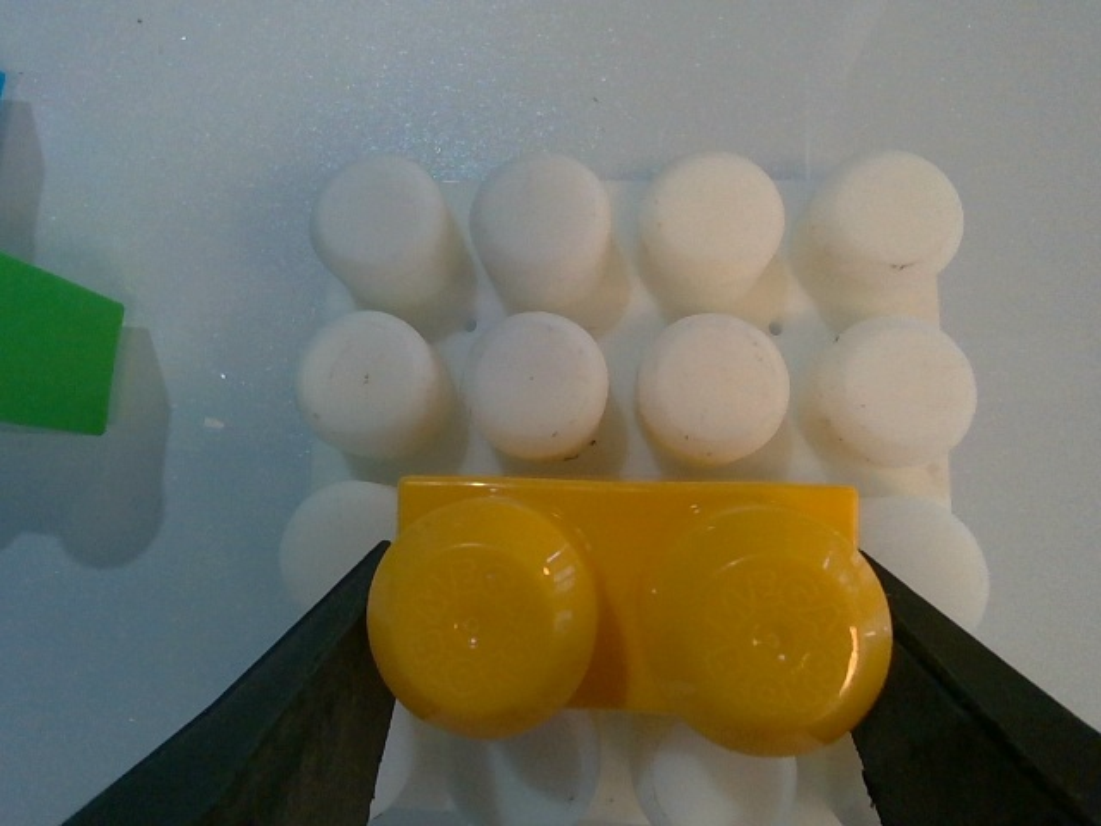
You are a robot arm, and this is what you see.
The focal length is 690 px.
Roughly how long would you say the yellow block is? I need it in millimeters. Approximately 55 mm
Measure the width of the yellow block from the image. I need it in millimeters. Approximately 28 mm
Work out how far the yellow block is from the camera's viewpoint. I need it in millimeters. Approximately 69 mm
